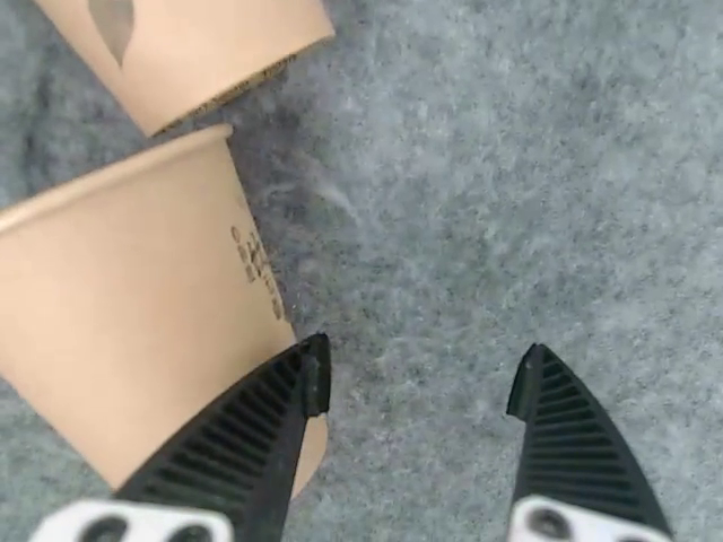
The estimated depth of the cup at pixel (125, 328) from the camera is 98 mm.
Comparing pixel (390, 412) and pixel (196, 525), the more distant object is pixel (390, 412).
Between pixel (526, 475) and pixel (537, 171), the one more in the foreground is pixel (526, 475).
